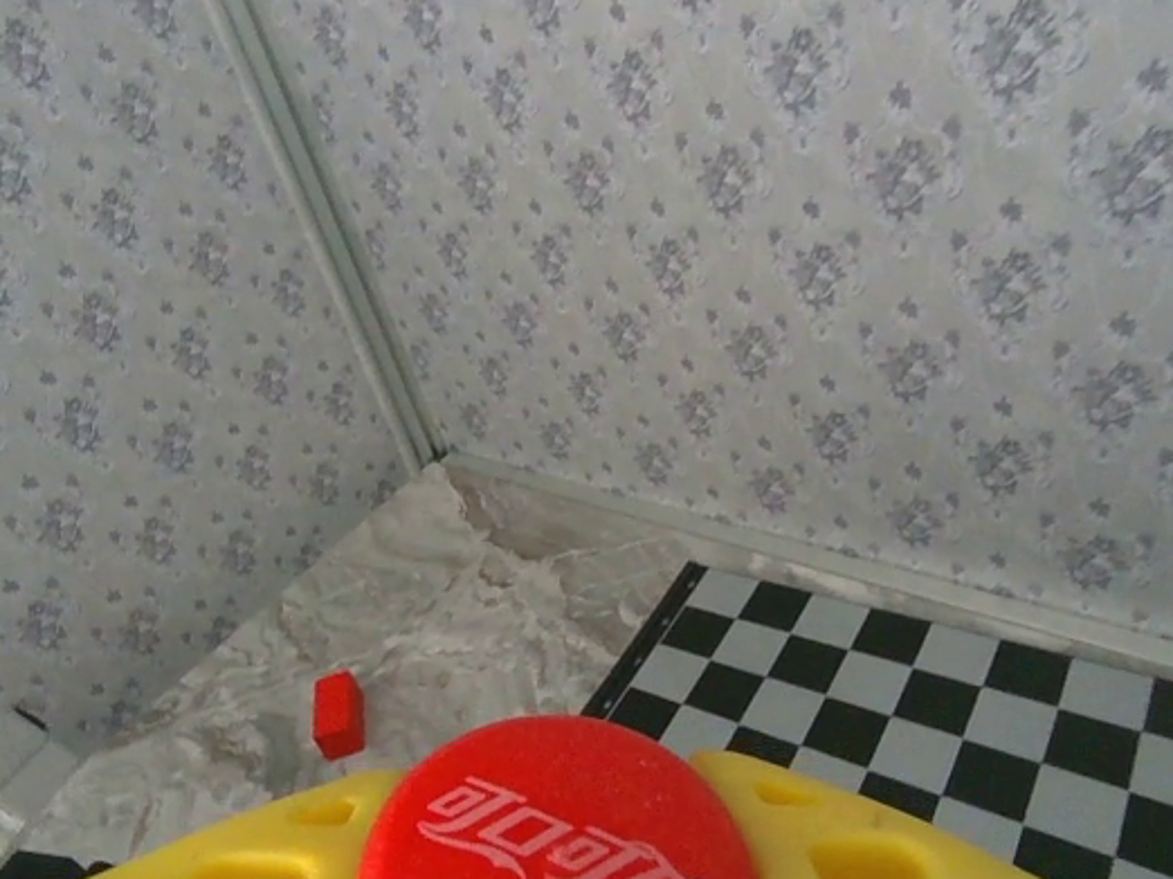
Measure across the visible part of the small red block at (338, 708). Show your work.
Real span ~ 6.4 cm
Endpoints: (338, 673), (338, 758)
Span in pixels = 758 - 673 = 85 px
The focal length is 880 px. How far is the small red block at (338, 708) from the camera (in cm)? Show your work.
Depth = focal length * real span / span in pixels = 880 * 6.4 / 85 = 66.3 cm
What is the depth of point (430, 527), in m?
0.87
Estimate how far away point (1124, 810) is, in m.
0.43
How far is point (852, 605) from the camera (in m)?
0.59
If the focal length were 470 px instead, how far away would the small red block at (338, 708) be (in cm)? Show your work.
Depth = focal length * real span / span in pixels = 470 * 6.4 / 85 = 35.4 cm
